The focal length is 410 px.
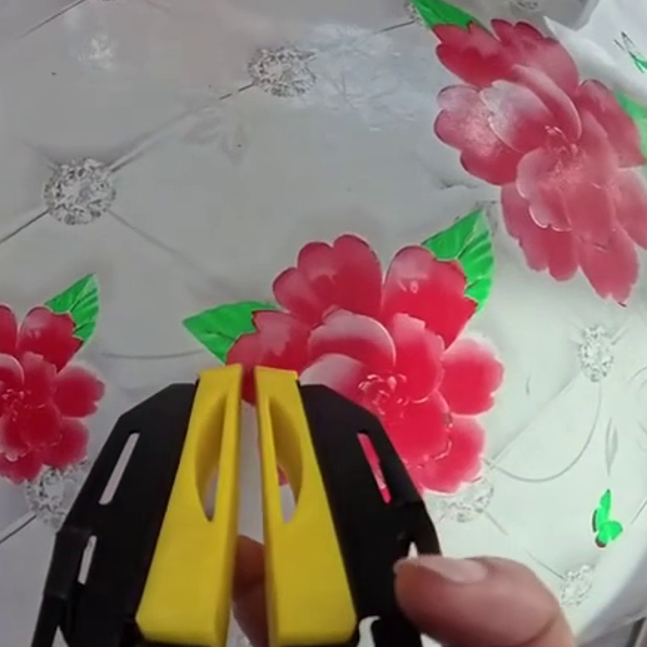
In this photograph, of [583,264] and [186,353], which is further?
[583,264]

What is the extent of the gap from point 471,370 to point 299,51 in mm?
181

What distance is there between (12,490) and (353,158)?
0.718 feet

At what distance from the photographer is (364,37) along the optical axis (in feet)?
0.678

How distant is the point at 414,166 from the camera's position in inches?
7.95

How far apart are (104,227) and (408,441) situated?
165mm

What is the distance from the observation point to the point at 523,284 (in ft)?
0.691

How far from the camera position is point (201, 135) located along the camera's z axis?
0.176 meters

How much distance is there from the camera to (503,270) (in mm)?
208

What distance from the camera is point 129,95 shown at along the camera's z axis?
6.66 inches

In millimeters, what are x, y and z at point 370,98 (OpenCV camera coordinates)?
(28, -115, 201)

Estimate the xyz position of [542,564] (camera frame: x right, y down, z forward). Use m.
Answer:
(0.130, 0.127, 0.194)

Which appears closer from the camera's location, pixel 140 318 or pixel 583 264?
pixel 140 318

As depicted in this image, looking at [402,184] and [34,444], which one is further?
[402,184]

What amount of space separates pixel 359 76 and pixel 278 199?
0.088 metres

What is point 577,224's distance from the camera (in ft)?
0.748

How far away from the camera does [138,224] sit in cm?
16.4

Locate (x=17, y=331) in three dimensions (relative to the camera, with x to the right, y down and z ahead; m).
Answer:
(-0.130, 0.000, 0.144)

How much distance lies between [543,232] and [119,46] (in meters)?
0.243

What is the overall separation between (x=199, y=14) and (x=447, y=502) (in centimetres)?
27.7

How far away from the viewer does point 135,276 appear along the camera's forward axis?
0.161 m
